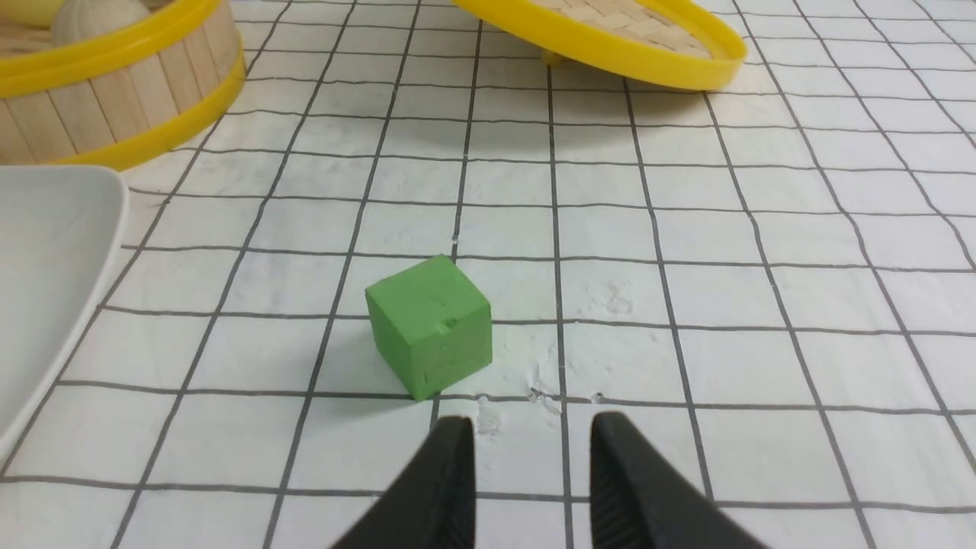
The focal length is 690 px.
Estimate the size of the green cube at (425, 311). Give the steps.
Actual size ≈ 4.5 cm
Edges: (402, 271), (463, 378)
Size in pixels = √((463 − 402)² + (378 − 271)²) = 123 px
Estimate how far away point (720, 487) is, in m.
0.223
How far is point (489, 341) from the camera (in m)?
0.251
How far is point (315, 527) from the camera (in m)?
0.214
